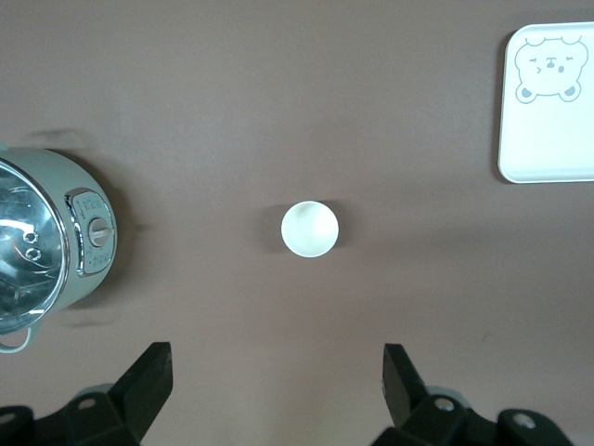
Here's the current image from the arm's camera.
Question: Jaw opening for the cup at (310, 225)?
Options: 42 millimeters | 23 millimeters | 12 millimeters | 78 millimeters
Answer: 78 millimeters

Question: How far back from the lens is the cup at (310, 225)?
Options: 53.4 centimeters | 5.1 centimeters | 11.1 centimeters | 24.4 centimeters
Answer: 53.4 centimeters

